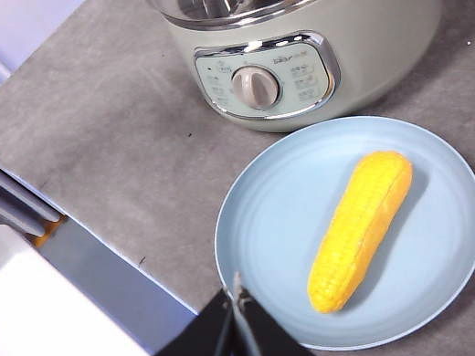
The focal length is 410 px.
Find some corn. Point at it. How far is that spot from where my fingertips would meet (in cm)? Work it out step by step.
Where the fingertips would meet: pixel (233, 297), depth ≈ 13.4 cm
Corn: pixel (379, 183), depth ≈ 29.6 cm
Ahead = object depth − fingertip depth = 29.6 − 13.4 = 16.2 cm
Right of the fingertips ≈ 10.4 cm
Down from the fingertips ≈ -5.1 cm
Distance = √(ahead² + right² + down²) = √(16.2² + 10.4² + (-5.1)²) = 19.9 cm
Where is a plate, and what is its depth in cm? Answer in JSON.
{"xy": [278, 207], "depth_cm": 36.3}
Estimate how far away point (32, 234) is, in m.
1.64
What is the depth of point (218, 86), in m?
0.36
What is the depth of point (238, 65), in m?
0.32
